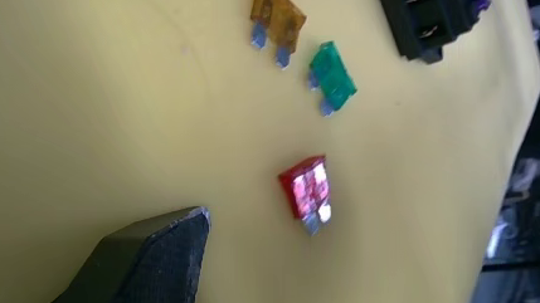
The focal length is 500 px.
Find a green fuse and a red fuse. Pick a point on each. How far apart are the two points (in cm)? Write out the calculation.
Green fuse: pixel (329, 76), depth ≈ 15.3 cm
Red fuse: pixel (303, 182), depth ≈ 12.9 cm
Offset across the image ≈ 3.3 cm
Depth offset = 15.3 - 12.9 = 2.4 cm
Distance = √(offset across the image² + depth offset²) = √(3.3² + 2.4²) = 4.1 cm
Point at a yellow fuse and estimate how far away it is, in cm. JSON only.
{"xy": [276, 16], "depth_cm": 13.4}
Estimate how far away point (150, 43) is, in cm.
9.9
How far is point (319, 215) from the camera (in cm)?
13.6
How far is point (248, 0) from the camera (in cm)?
12.7
